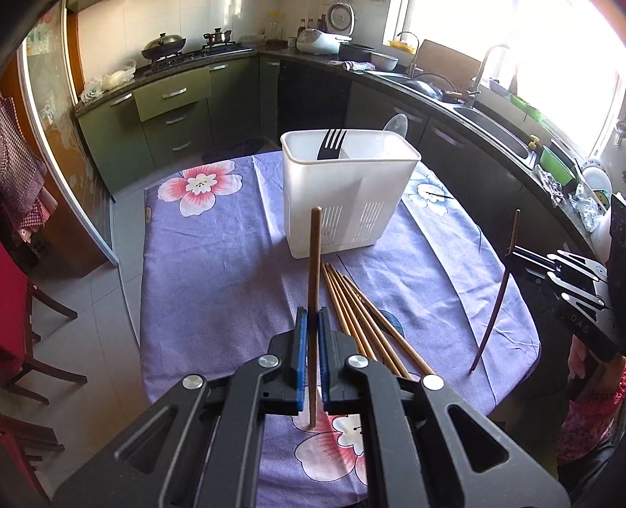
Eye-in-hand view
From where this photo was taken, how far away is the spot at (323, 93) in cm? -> 101.2cm
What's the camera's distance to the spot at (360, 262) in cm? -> 33.3cm
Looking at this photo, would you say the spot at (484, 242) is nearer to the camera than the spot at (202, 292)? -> no
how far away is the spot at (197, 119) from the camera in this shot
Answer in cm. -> 132.3cm
